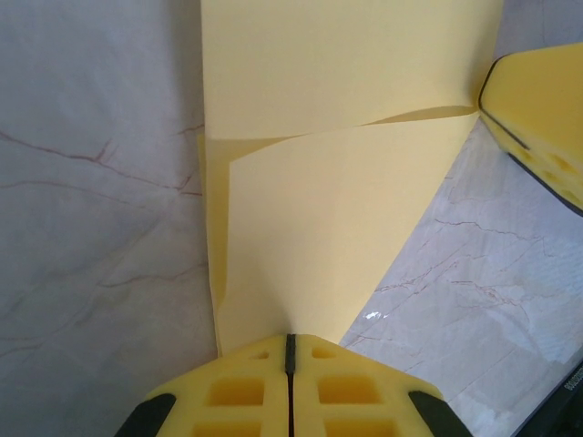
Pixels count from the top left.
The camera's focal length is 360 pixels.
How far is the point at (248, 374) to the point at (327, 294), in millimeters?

34 mm

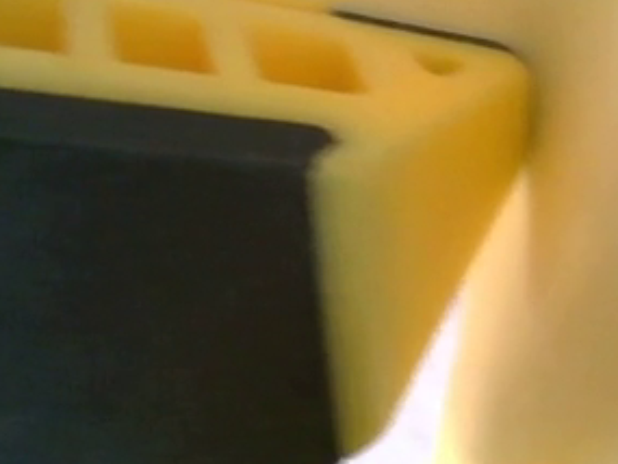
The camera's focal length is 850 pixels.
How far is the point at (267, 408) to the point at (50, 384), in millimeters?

18 mm

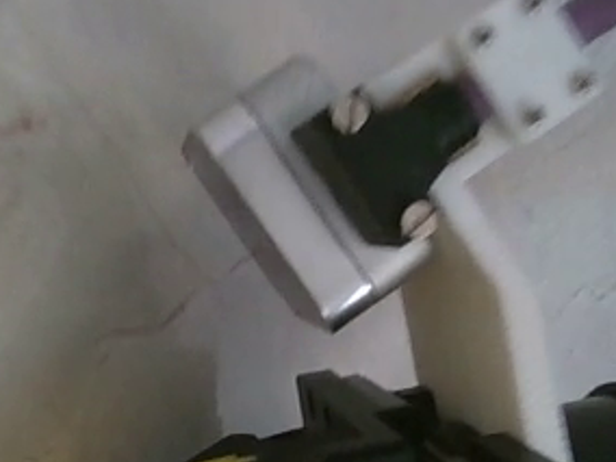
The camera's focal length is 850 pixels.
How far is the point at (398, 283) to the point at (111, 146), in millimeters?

66 mm

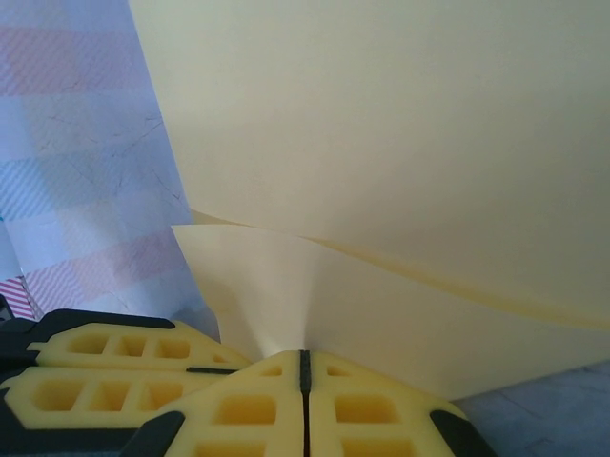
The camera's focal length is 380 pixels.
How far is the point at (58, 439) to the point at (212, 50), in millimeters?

90 mm

